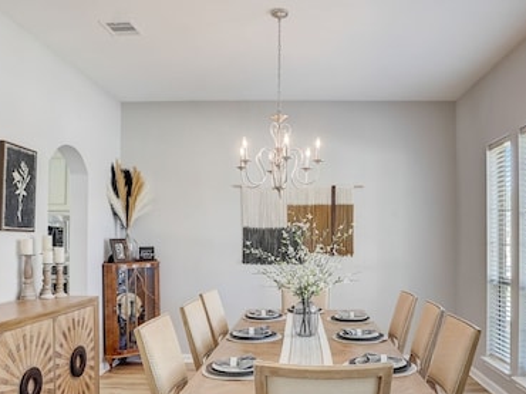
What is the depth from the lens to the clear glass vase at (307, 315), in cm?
328.5
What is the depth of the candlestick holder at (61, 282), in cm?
400.4
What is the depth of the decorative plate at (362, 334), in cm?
318.4
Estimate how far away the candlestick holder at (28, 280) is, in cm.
376.4
